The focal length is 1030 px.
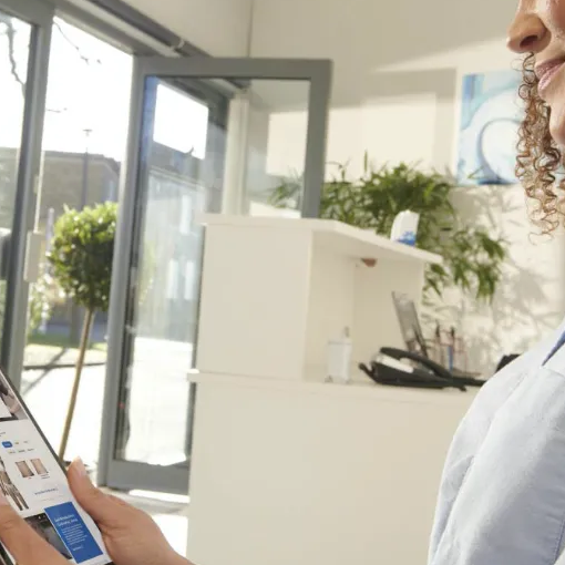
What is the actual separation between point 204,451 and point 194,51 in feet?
10.7

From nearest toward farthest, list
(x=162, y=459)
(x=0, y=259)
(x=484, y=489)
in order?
(x=484, y=489)
(x=0, y=259)
(x=162, y=459)

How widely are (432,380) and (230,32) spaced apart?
12.1ft

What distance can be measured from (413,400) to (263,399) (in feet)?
1.13

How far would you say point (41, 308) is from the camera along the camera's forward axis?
5.42 m

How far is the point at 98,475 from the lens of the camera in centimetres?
515

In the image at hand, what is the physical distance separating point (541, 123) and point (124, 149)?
414cm

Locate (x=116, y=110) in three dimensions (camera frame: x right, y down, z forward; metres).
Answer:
(-0.89, -0.92, 5.54)

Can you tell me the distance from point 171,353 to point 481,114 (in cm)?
202

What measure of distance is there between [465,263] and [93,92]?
2.11m

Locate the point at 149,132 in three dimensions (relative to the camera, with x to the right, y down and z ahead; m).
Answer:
(-0.66, -0.74, 5.09)

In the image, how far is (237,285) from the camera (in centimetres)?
240

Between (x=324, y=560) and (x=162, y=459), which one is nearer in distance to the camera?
(x=324, y=560)

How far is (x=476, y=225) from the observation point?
209 inches

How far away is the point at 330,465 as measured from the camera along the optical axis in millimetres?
2337

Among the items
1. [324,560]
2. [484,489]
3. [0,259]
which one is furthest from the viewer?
[0,259]

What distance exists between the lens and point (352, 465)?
233 cm

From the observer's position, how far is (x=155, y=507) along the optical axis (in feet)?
15.5

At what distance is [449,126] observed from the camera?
5.42 meters

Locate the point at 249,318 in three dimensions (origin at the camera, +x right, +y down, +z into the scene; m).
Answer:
(-0.08, 0.08, 2.41)

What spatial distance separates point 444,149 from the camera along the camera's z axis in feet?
17.8

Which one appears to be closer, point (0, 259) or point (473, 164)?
point (0, 259)

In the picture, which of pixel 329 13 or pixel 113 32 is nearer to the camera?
pixel 113 32
